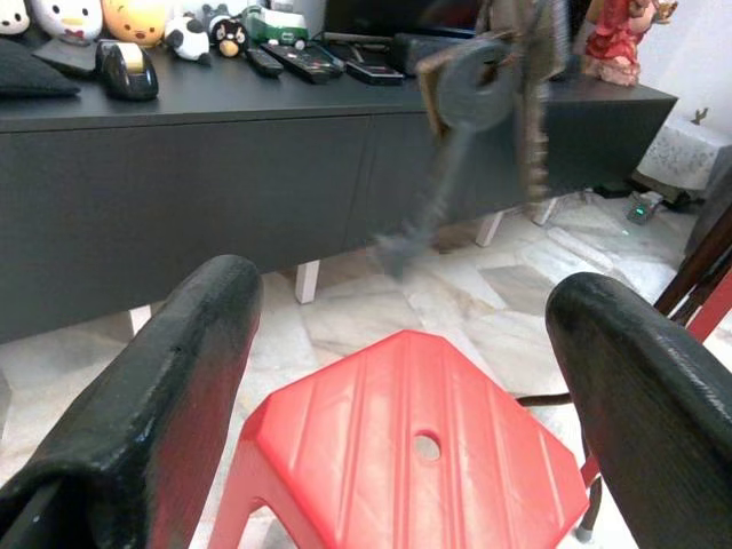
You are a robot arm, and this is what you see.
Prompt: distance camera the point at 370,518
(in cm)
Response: It's about 39.2 centimetres away.

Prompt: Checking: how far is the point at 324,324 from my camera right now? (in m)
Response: It's 1.218 metres away.

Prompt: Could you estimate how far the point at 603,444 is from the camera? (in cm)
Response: That's 8.2 centimetres.

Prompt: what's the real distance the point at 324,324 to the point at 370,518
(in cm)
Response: It's about 83.8 centimetres.

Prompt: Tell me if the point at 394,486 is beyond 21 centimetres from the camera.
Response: yep

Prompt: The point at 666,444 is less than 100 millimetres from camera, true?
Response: yep

